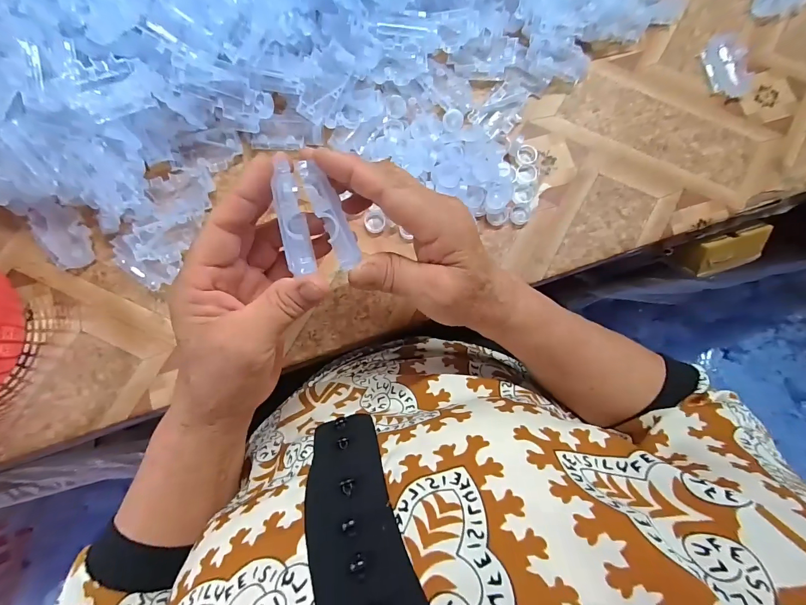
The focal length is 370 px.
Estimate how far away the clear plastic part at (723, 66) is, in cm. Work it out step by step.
Edges: (728, 34), (728, 98)
True size ≈ 7.1 cm
Apparent size = 98 - 34 = 64 px
Distance = focal length × true size / apparent size = 370 × 7.1 / 64 = 41.0 cm
